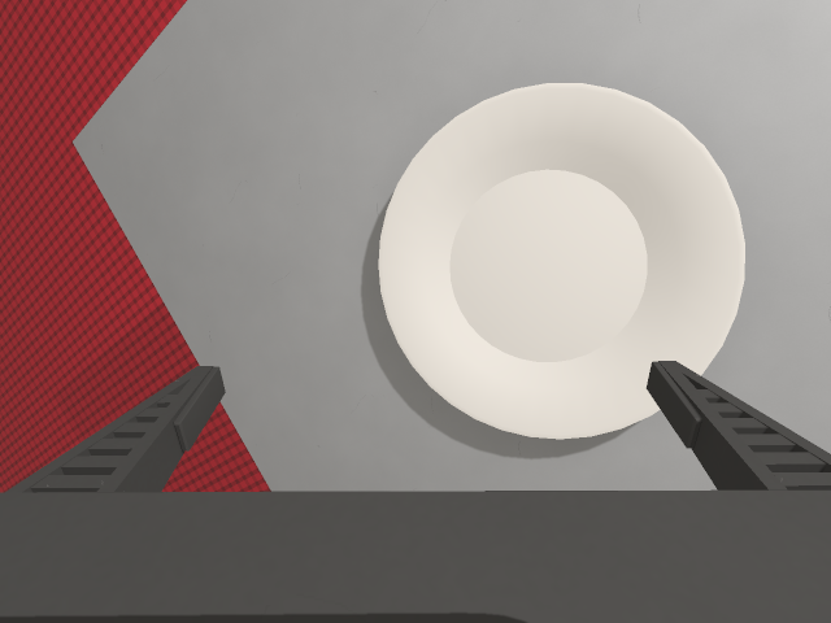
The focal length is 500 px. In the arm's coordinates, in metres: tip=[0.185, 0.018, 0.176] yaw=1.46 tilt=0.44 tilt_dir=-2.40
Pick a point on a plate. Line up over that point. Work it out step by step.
Plate: at (560, 258)
Spot straight below the gripper: (556, 268)
Gap right in the picture ≈ 0.002 m
Gap up in the picture ≈ 0.006 m
Picture right, in the arm's axes = (cos(yaw), sin(yaw)) = (cos(1.46), sin(1.46)) = (0.111, 0.994)
Picture up, in the arm's axes = (-sin(yaw), cos(yaw)) = (-0.994, 0.111)
Move = gap right · picture right + gap up · picture up = 0.002 · (0.111, 0.994) + 0.006 · (-0.994, 0.111) = (-0.006, 0.003) m
Target = tip + move = (0.185, 0.018) + (-0.006, 0.003) = (0.179, 0.021) m
Distance to move = √((-0.006)² + 0.003²) = 0.007 m
Already lined up (within 0.02 m)? 0.007 < 0.02, so yes
